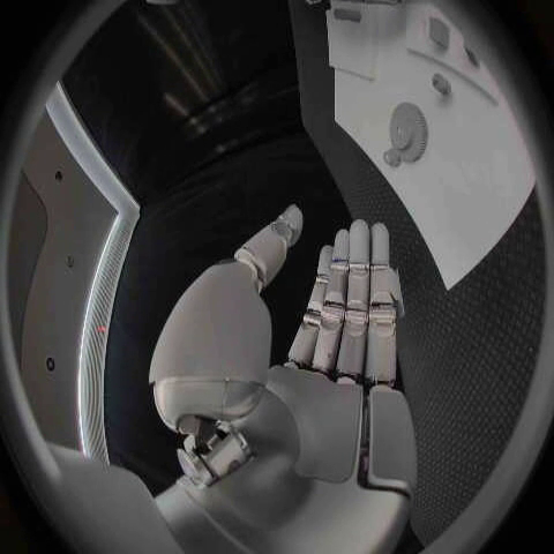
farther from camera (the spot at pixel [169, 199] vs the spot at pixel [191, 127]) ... spot at pixel [169, 199]
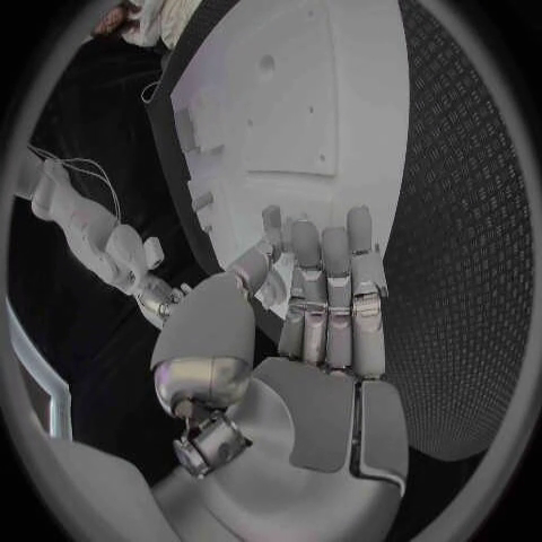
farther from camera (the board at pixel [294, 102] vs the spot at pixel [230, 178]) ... spot at pixel [230, 178]
